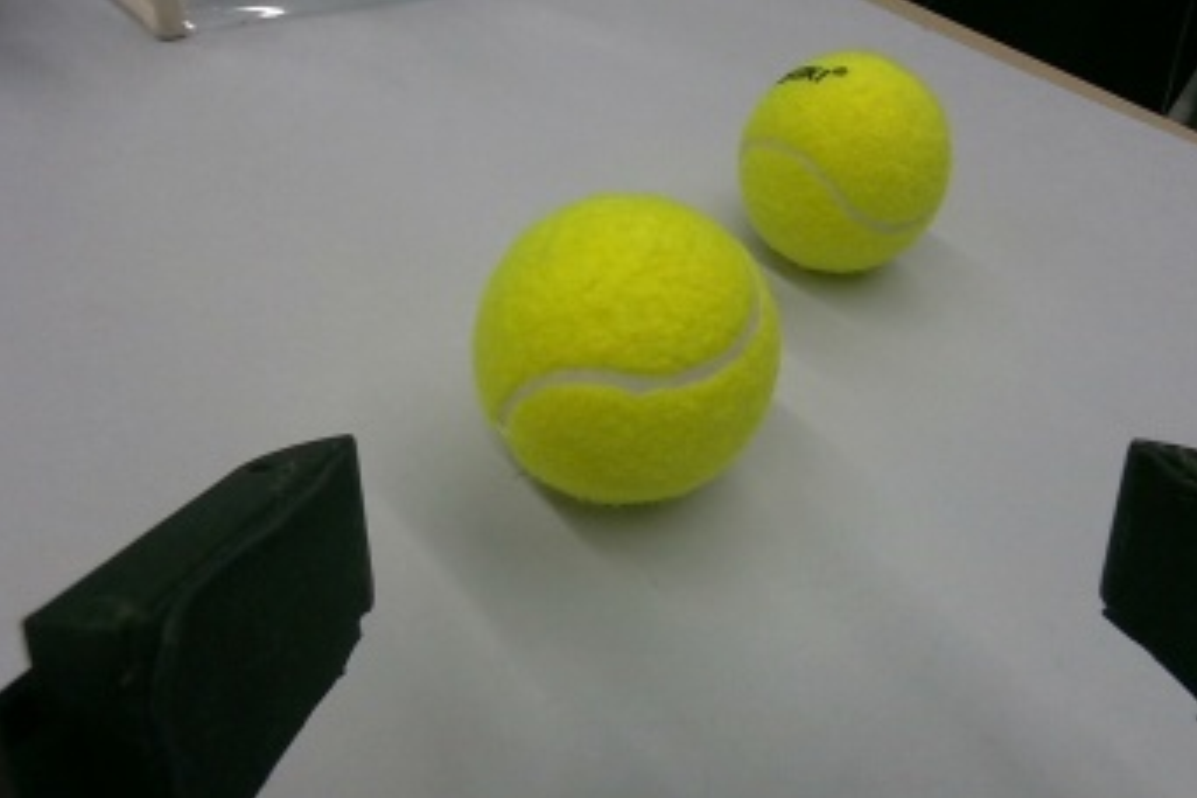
Does a 4 centimetres opening suffice to grasp the tennis ball at [628, 320] across its width? (yes/no)
Answer: no
how far away is the tennis ball at [628, 320] from the camera in this shot
Use cm. A rough figure will do. Number only.
Answer: 14
